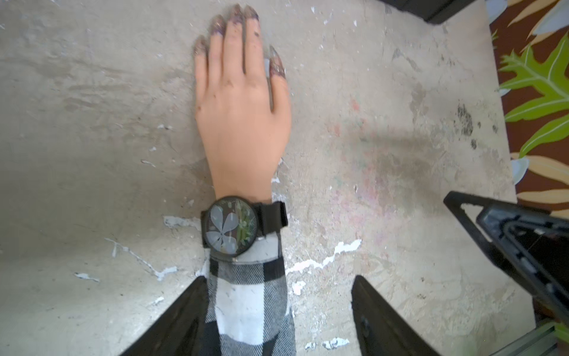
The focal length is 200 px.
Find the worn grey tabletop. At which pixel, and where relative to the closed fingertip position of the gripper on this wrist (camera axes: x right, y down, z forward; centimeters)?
(385, 122), offset (15.1, -12.2, 19.6)

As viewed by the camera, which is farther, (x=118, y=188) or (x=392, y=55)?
(x=392, y=55)

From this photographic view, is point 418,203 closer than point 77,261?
No

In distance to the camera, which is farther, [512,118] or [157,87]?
[512,118]

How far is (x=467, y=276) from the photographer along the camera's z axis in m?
0.33

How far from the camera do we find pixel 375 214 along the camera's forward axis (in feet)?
0.87

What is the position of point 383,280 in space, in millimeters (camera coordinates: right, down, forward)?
(131, 128, 258)

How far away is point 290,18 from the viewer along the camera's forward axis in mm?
248

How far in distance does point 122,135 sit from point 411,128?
0.37m

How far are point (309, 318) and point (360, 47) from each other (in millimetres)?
338

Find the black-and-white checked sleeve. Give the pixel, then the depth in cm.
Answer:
[249, 295], 14.6 cm

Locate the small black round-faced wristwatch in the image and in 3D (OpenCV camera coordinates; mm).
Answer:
(230, 229), at (-37, 36, 142)

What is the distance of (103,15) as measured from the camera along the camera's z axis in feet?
0.56

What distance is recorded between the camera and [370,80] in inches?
11.43

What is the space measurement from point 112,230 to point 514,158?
0.76 m

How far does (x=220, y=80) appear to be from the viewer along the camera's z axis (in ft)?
0.57

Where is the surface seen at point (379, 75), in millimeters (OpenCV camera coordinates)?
(147, -141, 300)

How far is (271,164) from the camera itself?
6.80 inches

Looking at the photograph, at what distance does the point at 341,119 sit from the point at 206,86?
16.7cm

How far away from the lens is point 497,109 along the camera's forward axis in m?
0.43
